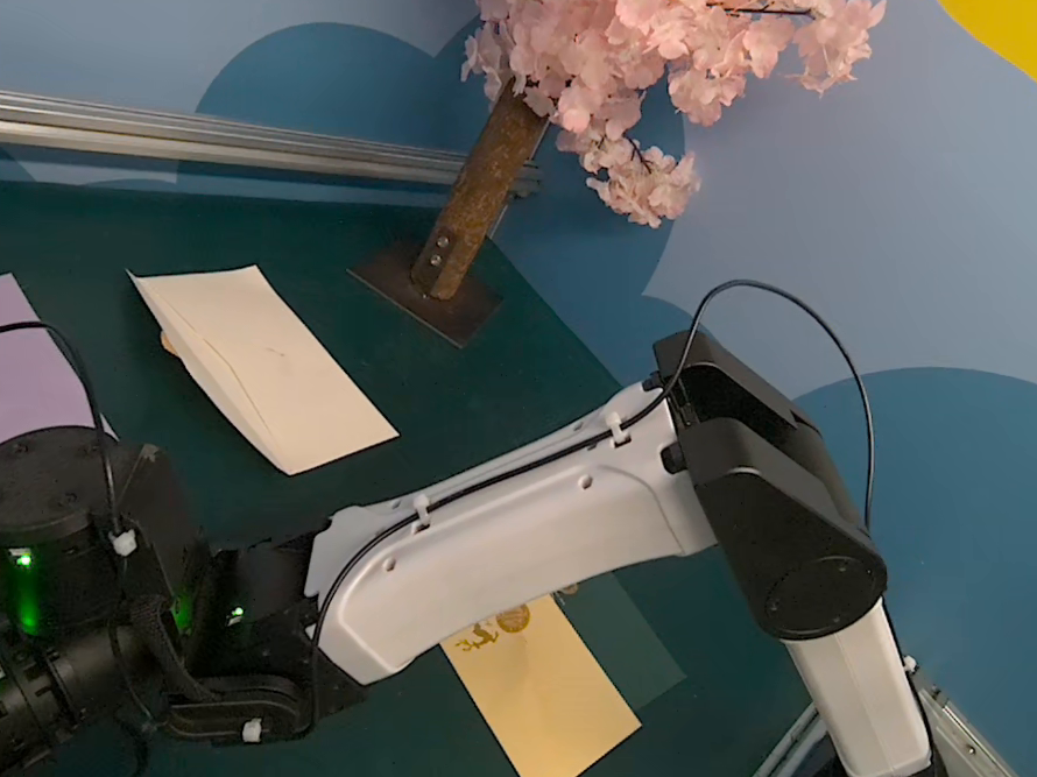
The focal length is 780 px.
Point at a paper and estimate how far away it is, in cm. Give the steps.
Location: (234, 333)
Opposite edges: (184, 275), (339, 457)
Size in the image = √((339 − 184)² + (457 − 275)²) = 239 px
Real size ≈ 20.1 cm
Depth = focal length × real size ÷ size in the image = 780 × 20.1 ÷ 239 = 65.6 cm
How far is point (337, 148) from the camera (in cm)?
81.1
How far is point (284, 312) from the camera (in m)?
0.684
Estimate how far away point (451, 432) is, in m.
0.696
